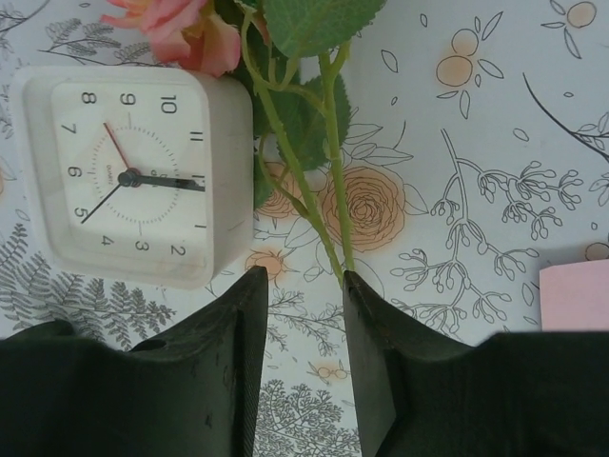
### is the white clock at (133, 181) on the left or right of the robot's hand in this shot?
left

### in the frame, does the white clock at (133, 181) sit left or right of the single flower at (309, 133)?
left

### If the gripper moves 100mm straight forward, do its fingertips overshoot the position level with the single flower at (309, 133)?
yes

